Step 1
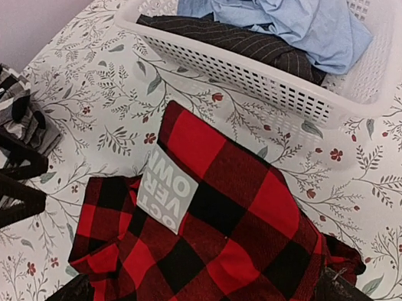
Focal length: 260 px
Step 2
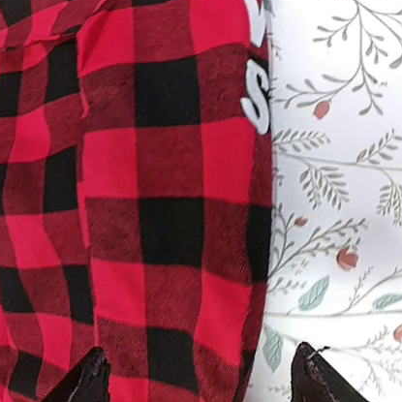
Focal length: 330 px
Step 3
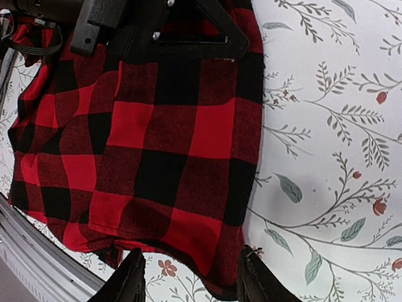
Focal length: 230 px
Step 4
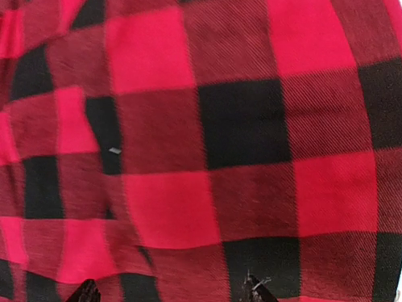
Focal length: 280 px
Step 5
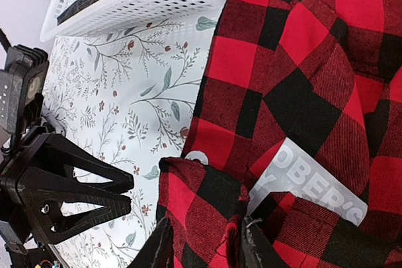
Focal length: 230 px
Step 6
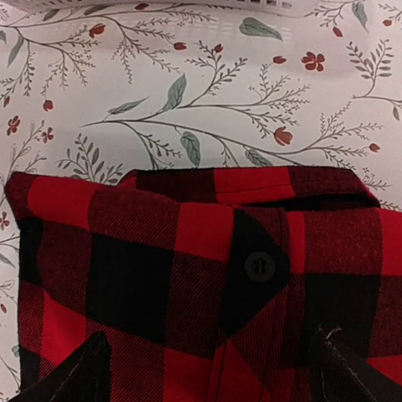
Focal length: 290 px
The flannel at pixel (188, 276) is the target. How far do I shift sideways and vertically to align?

Left: 0.8 cm, up: 1.8 cm

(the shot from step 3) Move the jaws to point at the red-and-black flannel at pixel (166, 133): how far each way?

Left: 1.7 cm, up: 1.6 cm

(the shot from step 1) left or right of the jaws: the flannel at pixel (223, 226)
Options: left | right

right

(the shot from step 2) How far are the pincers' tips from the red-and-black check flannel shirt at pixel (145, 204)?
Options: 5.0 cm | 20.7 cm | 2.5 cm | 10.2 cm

10.2 cm

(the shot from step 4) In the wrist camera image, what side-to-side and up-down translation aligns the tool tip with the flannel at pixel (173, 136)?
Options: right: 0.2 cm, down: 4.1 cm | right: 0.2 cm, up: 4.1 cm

right: 0.2 cm, up: 4.1 cm

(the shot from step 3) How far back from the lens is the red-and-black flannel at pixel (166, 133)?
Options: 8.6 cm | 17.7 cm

17.7 cm

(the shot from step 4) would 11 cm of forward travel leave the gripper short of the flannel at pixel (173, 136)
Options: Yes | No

No

